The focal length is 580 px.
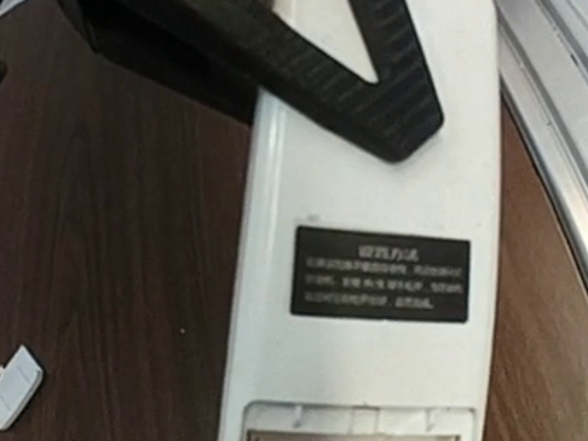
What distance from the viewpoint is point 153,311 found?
31.4 cm

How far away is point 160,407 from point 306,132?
22.0cm

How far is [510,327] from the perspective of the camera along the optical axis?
9.36 inches

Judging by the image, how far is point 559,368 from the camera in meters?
0.222

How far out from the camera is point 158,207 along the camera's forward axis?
346mm

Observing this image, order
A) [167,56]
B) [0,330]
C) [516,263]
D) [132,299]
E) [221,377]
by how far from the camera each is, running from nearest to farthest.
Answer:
[167,56]
[516,263]
[221,377]
[132,299]
[0,330]

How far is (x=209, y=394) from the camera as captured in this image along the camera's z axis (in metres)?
0.279

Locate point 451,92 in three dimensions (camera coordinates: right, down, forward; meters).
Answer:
(0.033, -0.026, 0.118)

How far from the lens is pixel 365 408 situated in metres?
0.110

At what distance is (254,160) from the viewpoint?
11.2cm

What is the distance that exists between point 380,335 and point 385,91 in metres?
0.047

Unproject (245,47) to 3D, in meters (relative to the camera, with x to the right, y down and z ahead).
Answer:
(-0.009, -0.031, 0.102)

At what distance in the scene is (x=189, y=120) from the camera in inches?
14.48

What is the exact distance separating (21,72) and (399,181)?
483 millimetres

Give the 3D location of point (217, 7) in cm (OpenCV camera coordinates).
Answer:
(-1.3, -3.8, 9.8)

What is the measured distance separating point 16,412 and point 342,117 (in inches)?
12.04

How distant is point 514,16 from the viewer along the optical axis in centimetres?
30.3

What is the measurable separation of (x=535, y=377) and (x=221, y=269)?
0.167 meters

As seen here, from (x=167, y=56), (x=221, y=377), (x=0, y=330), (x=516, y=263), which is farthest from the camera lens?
(x=0, y=330)

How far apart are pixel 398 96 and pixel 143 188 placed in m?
0.274

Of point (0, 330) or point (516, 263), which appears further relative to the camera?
point (0, 330)

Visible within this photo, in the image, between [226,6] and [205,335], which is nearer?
[226,6]
